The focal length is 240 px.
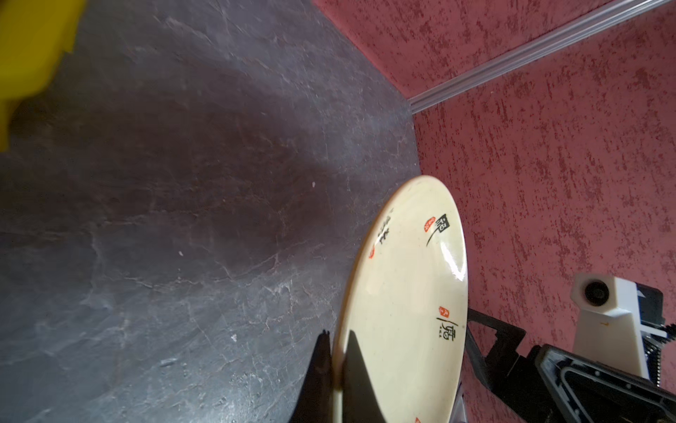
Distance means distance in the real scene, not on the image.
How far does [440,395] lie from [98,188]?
0.844 feet

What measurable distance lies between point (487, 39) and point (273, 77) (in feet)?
1.793

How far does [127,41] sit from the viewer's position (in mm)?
175

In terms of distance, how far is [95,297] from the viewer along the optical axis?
143 millimetres

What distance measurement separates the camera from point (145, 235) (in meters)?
0.167

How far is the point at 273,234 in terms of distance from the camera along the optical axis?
25.0 centimetres

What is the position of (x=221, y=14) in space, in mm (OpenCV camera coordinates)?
(-116, -187, 242)

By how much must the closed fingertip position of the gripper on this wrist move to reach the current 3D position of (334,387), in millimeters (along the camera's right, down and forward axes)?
(1, 0, -21)

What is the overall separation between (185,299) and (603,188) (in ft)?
2.540

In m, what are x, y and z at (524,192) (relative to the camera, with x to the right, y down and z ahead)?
(0.473, -0.042, 0.593)

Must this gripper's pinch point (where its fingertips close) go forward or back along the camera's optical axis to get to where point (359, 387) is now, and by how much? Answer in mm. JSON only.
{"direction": "back", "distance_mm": 28}

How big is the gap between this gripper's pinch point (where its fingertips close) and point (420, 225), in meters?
0.090

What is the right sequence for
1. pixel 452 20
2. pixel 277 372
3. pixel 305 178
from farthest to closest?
pixel 452 20, pixel 305 178, pixel 277 372

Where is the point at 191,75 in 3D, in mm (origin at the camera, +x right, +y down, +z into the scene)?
(-126, -110, 208)

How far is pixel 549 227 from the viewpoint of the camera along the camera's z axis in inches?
22.11

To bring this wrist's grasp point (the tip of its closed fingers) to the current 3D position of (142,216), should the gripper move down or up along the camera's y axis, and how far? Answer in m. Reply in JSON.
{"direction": "up", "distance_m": 0.047}

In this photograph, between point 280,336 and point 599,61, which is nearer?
point 280,336

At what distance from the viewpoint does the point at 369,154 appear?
45.0 cm

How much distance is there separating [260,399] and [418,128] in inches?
29.87

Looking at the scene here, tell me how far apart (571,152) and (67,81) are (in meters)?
0.813

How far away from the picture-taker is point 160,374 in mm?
161

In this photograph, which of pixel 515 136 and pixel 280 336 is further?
pixel 515 136

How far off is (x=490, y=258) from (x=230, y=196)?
2.194 ft

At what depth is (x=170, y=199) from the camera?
0.181 metres

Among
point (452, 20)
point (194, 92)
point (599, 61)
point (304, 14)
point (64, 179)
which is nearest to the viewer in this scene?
point (64, 179)

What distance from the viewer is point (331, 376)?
75 mm
